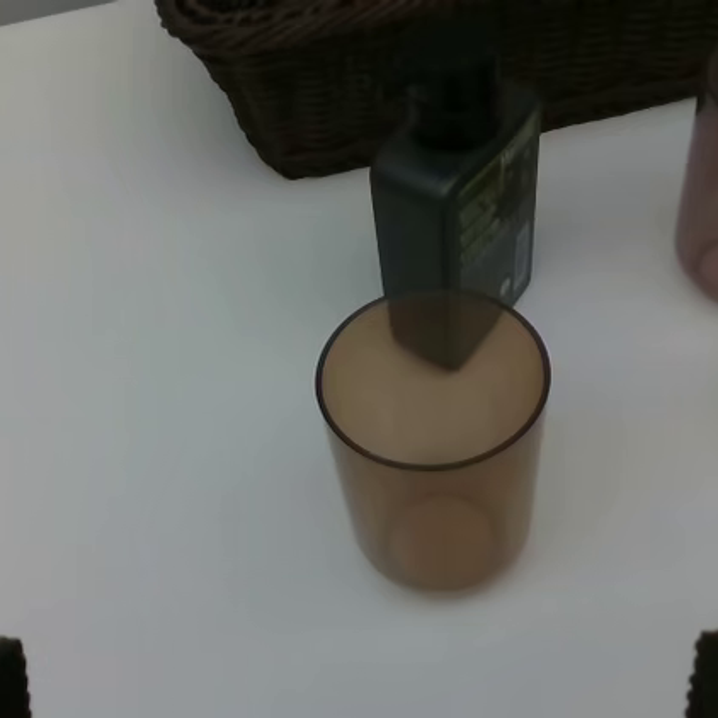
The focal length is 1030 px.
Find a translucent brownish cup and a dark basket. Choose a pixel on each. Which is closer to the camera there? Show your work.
Translucent brownish cup: at (434, 378), depth ≈ 36.7 cm
Dark basket: at (302, 67), depth ≈ 46.0 cm
Comparison: 36.7 < 46.0
Closer: translucent brownish cup
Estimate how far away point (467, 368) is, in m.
0.36
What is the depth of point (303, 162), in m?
0.51
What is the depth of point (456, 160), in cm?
36.3
